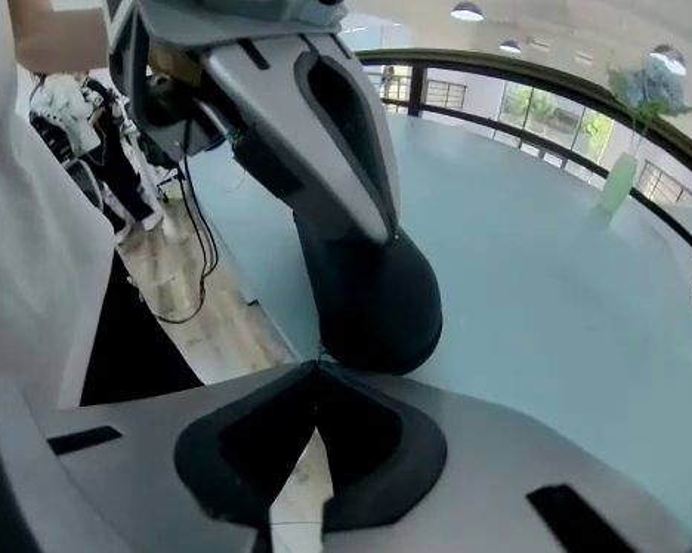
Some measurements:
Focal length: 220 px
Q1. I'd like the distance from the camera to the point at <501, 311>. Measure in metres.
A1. 0.158 m, roughly.

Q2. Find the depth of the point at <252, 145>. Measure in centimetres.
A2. Looks like 8.1 cm.

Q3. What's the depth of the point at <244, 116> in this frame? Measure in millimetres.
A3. Estimated at 73 mm.

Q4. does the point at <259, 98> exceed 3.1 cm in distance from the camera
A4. yes

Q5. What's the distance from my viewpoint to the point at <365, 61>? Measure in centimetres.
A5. Estimated at 75.3 cm.

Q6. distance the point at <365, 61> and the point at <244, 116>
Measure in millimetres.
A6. Just about 1142 mm.

